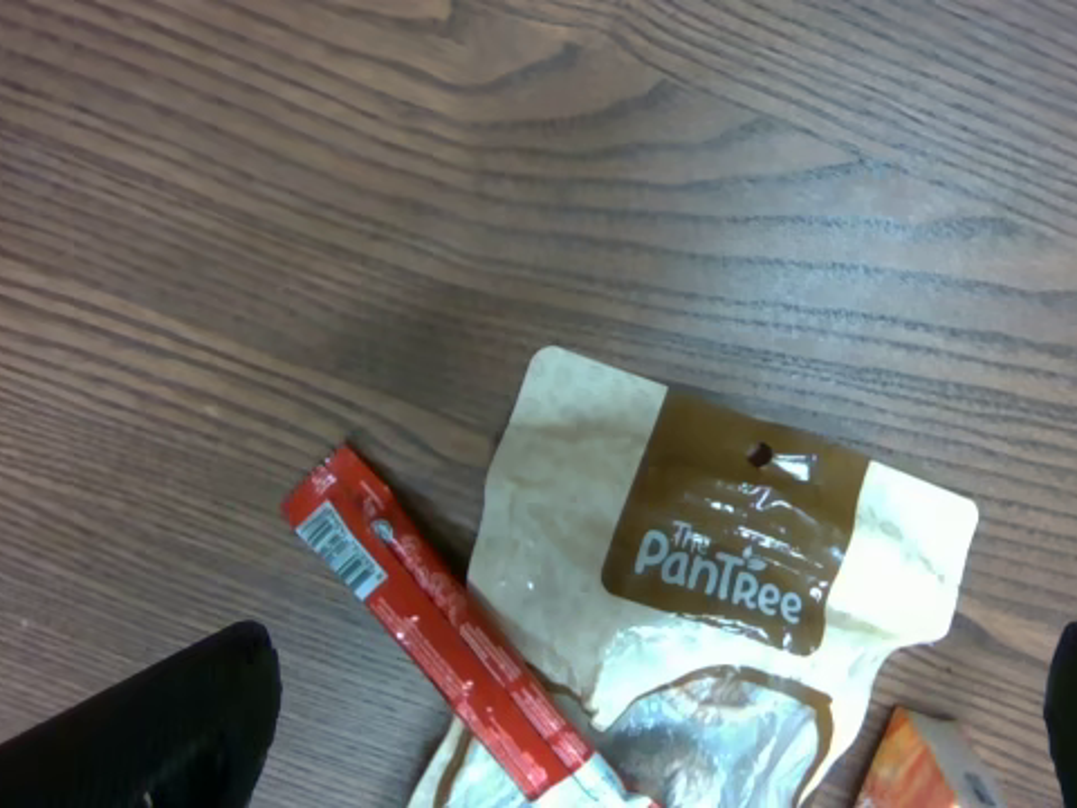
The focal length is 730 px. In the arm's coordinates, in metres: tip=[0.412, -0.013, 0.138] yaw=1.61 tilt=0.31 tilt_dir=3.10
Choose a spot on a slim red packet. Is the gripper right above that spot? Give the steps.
Slim red packet: at (346, 517)
Spot straight below the gripper: (635, 454)
Error right in the picture ~ -0.093 m
Error up in the picture ~ -0.022 m
Picture right, in the arm's axes = (cos(yaw), sin(yaw)) = (cos(1.61), sin(1.61)) = (-0.039, 0.999)
Picture up, in the arm's axes = (-sin(yaw), cos(yaw)) = (-0.999, -0.039)
Move = error right * picture right + error up * picture up = -0.093 * (-0.039, 0.999) + (-0.022) * (-0.999, -0.039) = (0.026, -0.092) m
Goal = tip + move = (0.412, -0.013) + (0.026, -0.092) = (0.438, -0.105) m
Length of the move = sqrt(0.026**2 + (-0.092)**2) = 0.096 m
Lined up (within 0.02 m)? 0.096 >= 0.02, so no
